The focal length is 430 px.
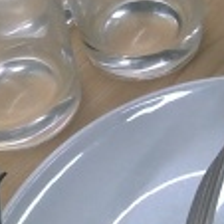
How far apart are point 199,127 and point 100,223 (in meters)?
0.06

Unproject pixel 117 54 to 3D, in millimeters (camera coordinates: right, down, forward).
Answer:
(3, -27, 214)

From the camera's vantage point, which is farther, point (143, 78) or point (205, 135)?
point (143, 78)

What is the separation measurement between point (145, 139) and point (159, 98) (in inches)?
0.73

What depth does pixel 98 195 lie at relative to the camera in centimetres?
16.7

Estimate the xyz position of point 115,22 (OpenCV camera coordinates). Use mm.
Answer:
(2, -39, 196)

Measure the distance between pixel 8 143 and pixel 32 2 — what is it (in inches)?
2.78

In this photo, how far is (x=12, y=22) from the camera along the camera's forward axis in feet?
0.51

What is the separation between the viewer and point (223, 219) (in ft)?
0.52

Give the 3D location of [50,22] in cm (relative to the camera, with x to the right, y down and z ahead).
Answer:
(-2.4, -3.4, 17.2)

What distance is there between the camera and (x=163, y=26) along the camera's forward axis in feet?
0.66

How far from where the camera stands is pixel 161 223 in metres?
0.16

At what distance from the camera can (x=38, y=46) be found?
0.565 ft

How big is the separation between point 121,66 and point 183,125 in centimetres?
5.6

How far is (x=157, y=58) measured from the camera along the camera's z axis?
0.22 metres

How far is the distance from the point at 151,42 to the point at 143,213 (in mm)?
84

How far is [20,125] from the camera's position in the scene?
194 millimetres

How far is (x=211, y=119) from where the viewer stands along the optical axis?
7.00 inches

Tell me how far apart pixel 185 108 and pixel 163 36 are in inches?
1.70
